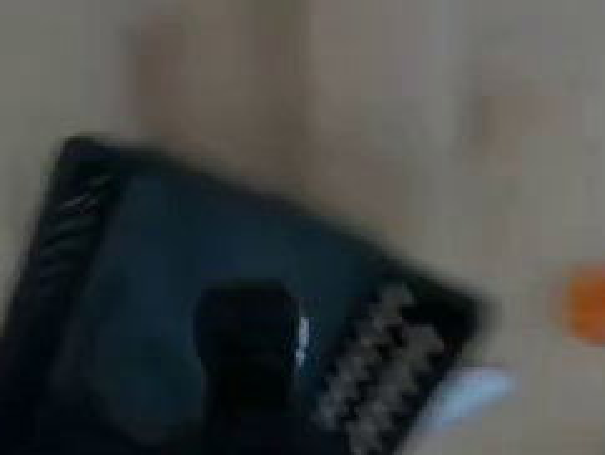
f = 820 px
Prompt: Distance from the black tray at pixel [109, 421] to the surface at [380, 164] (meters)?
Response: about 0.122 m

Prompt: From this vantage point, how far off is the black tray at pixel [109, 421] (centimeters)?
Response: about 26.9 cm

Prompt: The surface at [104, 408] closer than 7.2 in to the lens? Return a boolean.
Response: false

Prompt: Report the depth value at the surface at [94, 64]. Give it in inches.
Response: about 9.2 in

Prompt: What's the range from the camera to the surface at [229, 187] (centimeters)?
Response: about 24.3 cm

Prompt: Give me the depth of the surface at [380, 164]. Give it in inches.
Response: about 9.8 in

